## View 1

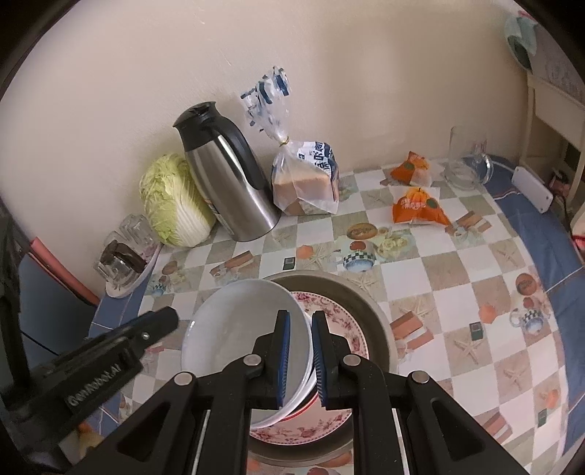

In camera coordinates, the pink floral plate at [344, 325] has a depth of 239 millimeters.
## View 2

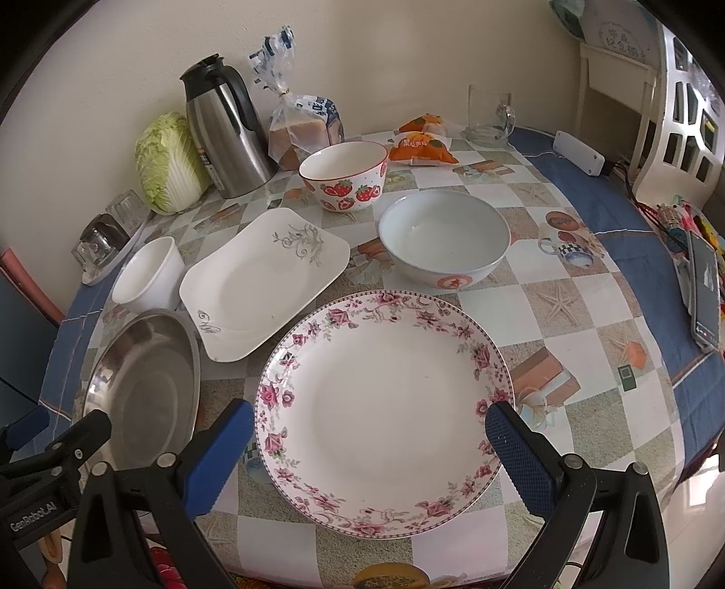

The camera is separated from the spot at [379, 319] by 230 millimeters.
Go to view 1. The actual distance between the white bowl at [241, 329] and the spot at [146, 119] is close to 534 millimeters.
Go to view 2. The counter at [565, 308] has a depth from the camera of 218 millimeters.
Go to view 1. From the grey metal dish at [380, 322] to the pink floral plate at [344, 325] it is 43 millimeters.
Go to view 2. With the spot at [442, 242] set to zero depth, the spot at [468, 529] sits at -121 millimeters.
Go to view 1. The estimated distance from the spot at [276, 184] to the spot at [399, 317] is 286 millimeters.
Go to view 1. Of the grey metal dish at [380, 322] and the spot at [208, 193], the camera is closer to the grey metal dish at [380, 322].
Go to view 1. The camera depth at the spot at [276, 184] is 372 millimeters.
